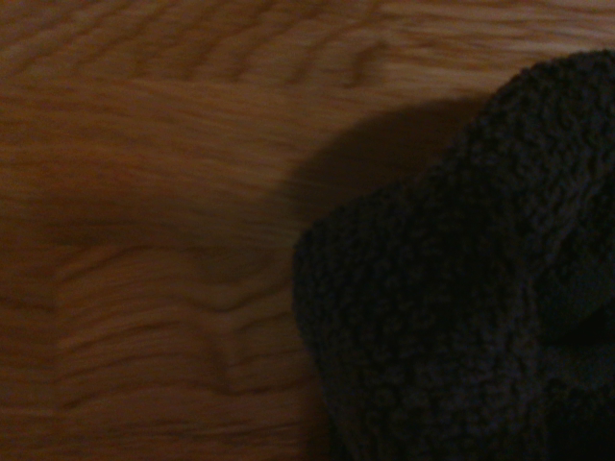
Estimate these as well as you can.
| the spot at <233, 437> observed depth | 16 cm |
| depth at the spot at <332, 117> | 17 cm |
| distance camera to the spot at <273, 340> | 16 cm |
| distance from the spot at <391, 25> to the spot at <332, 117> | 3 cm |
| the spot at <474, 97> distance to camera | 17 cm |
